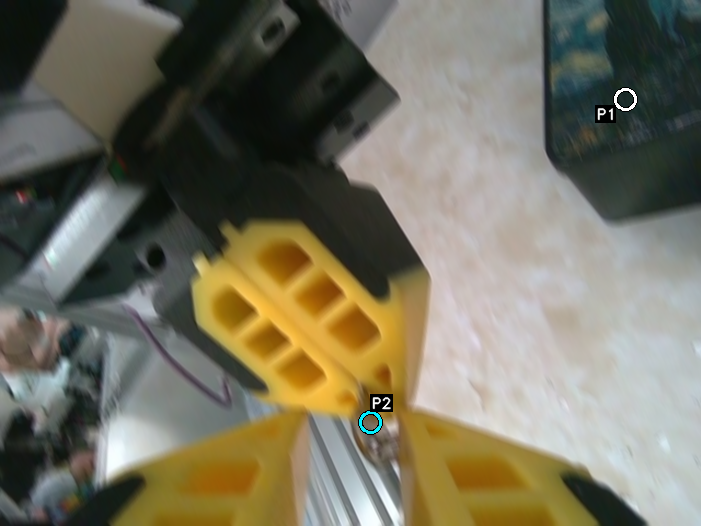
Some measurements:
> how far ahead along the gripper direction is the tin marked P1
About 0.18 metres along the axis.
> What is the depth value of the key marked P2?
Its depth is about 0.10 metres.
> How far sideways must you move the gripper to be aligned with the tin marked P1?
Roughly 0.15 metres to the right for the tin marked P1.
